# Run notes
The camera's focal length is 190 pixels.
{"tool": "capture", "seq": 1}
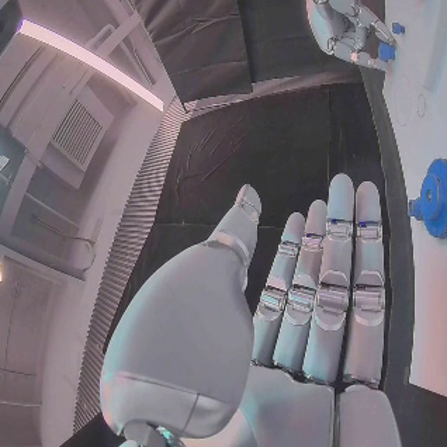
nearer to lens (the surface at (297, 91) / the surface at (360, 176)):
The surface at (360, 176)
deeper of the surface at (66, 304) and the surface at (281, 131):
The surface at (66, 304)
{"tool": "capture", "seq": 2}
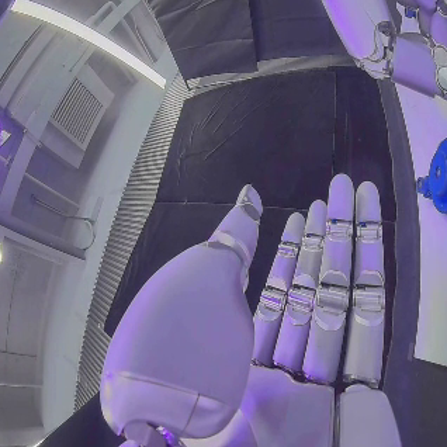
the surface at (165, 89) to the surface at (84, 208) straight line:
1.30 m
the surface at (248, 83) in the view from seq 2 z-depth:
1.15 m
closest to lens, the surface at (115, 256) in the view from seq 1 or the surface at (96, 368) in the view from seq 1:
The surface at (96, 368) in the view from seq 1
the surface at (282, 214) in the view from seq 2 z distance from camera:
0.75 m
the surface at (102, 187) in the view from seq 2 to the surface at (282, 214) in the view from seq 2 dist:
1.75 m
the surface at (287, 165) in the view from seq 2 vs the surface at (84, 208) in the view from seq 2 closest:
The surface at (287, 165) in the view from seq 2
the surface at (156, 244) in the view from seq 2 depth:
1.10 m
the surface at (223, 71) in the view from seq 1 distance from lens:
1.17 m
